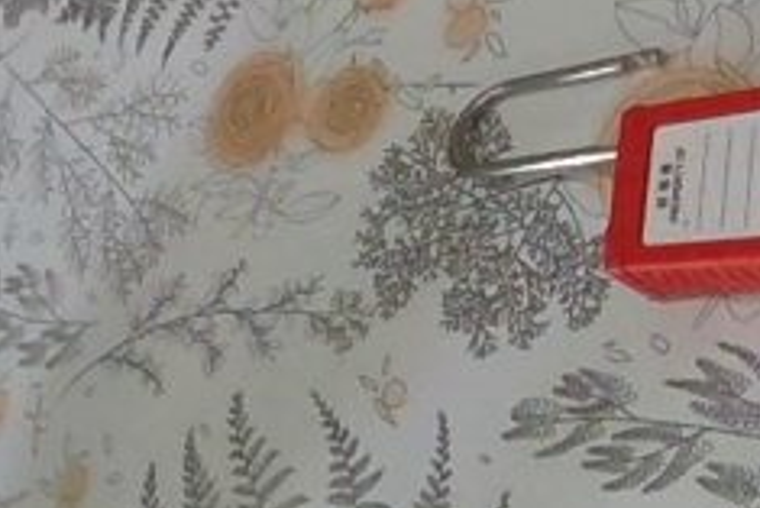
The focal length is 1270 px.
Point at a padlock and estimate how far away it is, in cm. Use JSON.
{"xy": [738, 186], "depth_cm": 24.9}
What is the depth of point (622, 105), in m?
0.300
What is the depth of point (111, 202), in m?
0.433
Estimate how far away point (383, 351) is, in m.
0.326
